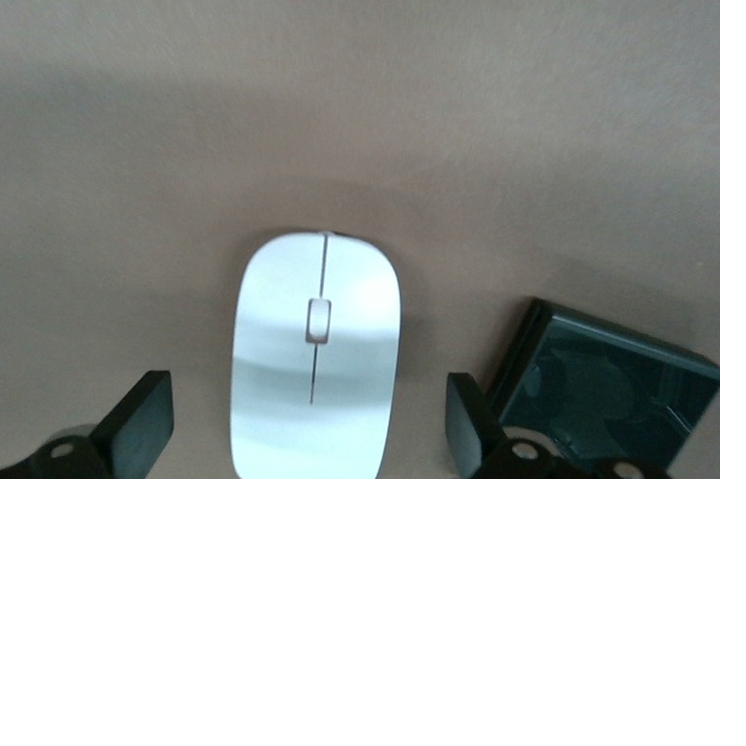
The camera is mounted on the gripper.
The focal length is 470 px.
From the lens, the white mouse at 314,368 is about 15.7 centimetres away.
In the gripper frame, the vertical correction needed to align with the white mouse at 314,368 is 1.4 centimetres up.
